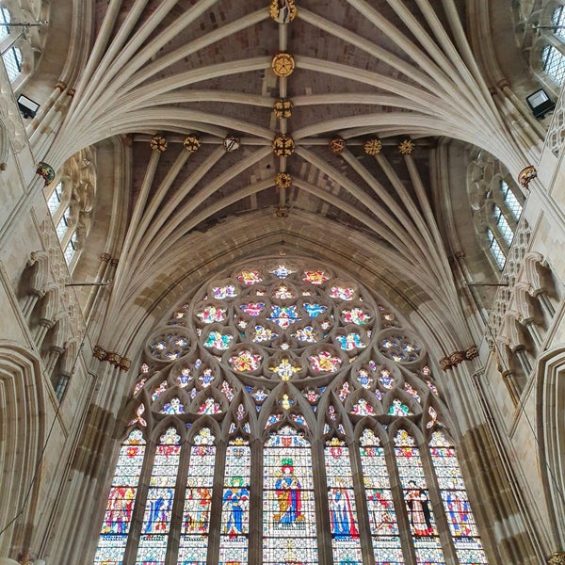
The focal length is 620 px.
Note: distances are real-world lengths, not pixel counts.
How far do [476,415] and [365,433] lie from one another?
2.06m

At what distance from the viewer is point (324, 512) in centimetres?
1030

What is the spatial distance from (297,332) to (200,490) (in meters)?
4.32

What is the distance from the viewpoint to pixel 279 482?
1084 centimetres

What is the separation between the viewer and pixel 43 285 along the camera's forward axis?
374 inches

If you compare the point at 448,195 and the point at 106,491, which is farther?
the point at 448,195

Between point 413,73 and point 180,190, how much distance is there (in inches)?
228

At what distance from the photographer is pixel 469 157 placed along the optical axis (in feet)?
46.0

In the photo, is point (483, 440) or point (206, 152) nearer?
point (483, 440)

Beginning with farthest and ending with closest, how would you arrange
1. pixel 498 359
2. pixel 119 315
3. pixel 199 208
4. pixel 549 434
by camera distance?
pixel 199 208
pixel 119 315
pixel 498 359
pixel 549 434

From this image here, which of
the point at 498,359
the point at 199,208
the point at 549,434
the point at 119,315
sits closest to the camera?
the point at 549,434

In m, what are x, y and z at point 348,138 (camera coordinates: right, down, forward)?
(1.55, -3.36, 14.54)

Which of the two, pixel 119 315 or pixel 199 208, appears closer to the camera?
pixel 119 315

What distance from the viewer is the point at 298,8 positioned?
40.5ft

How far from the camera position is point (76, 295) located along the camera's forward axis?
11.6m

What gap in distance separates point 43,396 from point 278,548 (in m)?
4.35

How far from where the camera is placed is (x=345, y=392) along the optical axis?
12.4 m

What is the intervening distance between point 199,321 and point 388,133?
6057mm

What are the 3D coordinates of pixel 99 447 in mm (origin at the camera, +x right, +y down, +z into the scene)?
(-3111, 2807, 10547)

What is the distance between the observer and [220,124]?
13914 mm

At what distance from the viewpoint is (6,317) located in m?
8.32

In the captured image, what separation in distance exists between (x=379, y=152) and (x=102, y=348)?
757 cm

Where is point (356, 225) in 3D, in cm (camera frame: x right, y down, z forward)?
(184, -142, 1545)
